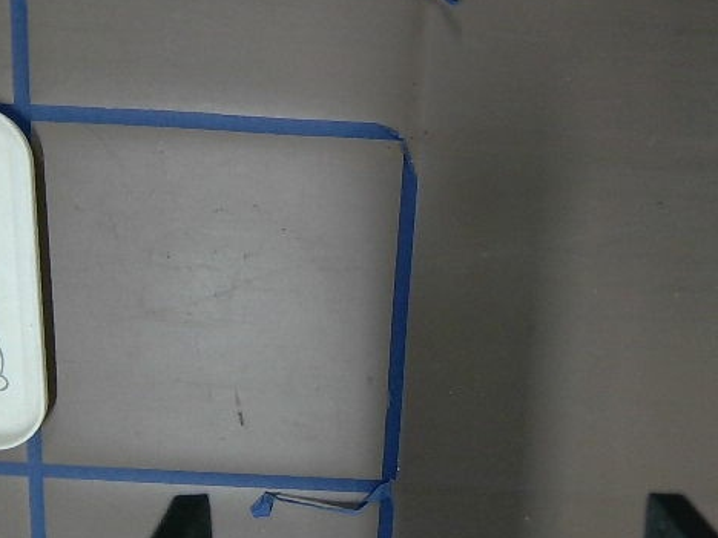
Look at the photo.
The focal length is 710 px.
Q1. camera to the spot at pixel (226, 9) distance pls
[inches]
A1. 16.7 inches

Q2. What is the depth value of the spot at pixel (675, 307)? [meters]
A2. 0.458 meters

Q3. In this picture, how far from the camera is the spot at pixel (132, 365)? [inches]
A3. 18.7 inches

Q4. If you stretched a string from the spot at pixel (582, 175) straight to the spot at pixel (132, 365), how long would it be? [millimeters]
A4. 316 millimeters

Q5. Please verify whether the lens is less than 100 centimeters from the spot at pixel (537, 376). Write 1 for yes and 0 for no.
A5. 1

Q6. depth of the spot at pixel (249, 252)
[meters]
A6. 0.457 meters

